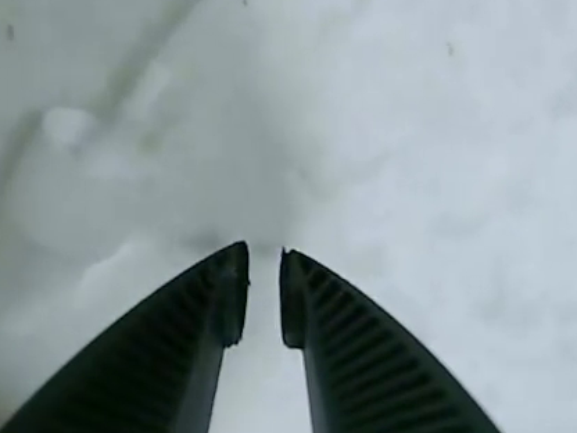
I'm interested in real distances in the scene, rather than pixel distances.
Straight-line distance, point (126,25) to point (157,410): 6.9 centimeters.
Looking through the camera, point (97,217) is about 12.8 centimeters away.
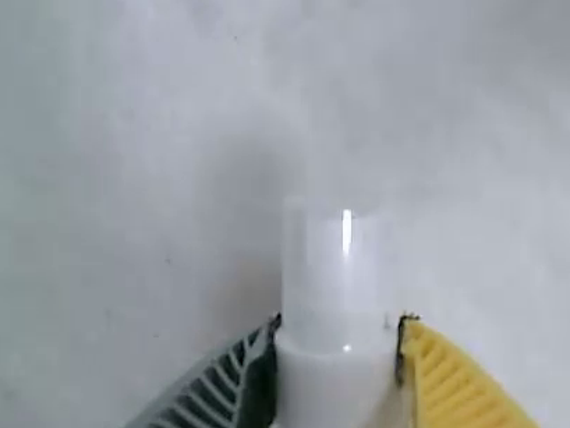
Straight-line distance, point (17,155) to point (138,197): 3.2 centimeters.
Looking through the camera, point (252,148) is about 14.6 centimeters away.
